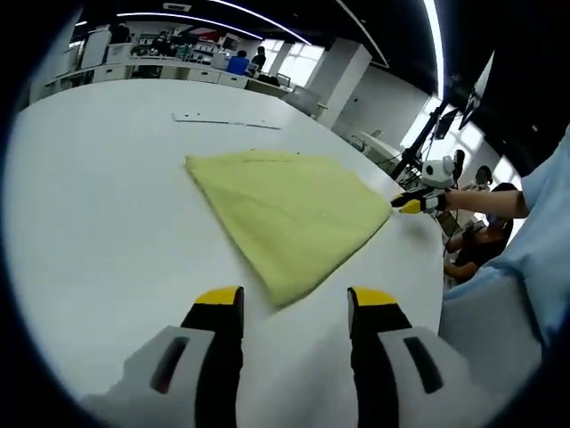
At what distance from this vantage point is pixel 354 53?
293.1 centimetres

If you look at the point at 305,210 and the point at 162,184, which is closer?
the point at 162,184

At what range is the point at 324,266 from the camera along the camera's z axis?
18.6 cm

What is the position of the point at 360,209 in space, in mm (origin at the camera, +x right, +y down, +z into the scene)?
(118, 1, 323)

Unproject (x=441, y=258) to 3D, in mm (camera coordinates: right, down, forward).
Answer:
(383, 127, 365)

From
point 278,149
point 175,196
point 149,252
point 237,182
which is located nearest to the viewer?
point 149,252

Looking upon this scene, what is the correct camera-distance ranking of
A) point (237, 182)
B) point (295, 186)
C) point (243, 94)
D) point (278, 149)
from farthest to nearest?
1. point (243, 94)
2. point (278, 149)
3. point (295, 186)
4. point (237, 182)

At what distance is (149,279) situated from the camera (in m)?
0.10

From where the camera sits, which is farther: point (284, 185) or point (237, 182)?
point (284, 185)

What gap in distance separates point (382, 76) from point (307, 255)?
550.4cm

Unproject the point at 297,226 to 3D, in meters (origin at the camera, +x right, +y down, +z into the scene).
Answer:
(0.004, 0.019, 0.214)

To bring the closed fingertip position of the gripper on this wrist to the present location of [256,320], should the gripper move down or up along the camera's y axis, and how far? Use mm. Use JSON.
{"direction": "down", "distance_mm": 30}

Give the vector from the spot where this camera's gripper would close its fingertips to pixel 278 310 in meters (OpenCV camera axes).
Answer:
(-0.010, 0.028, 0.007)

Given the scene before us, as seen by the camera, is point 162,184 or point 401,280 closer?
point 162,184

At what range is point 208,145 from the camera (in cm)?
26.7

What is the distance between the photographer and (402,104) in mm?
3628

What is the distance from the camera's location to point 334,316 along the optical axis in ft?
0.48

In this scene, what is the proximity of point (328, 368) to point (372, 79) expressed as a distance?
558.8cm

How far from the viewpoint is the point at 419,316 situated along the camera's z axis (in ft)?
0.60

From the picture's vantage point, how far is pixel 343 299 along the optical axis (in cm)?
16.5

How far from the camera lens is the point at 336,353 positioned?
0.384ft

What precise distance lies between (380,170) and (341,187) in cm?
45.5

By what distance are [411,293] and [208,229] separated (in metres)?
0.27

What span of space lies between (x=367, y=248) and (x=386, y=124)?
4.92 metres

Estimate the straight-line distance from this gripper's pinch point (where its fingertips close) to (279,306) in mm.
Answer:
29

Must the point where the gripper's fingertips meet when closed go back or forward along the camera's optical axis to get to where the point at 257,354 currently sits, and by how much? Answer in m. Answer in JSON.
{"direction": "back", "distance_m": 0.027}

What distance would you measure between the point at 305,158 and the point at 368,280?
27.6cm
